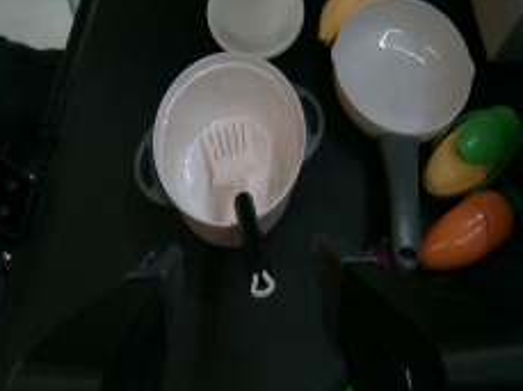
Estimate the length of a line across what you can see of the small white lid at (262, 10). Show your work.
Physical size ≈ 10.4 cm
Opposite edges: (206, 10), (302, 10)
Size in the image = 302 - 206 = 96 px
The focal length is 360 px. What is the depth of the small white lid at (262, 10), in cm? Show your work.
Depth = focal length · physical size / size in the image = 360 · 10.4 / 96 = 39.0 cm
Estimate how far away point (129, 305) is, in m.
0.096
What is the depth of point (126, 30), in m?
0.401
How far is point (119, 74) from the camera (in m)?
0.379
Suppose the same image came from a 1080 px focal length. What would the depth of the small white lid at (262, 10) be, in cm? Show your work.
Depth = focal length · physical size / size in the image = 1080 · 10.4 / 96 = 117.0 cm
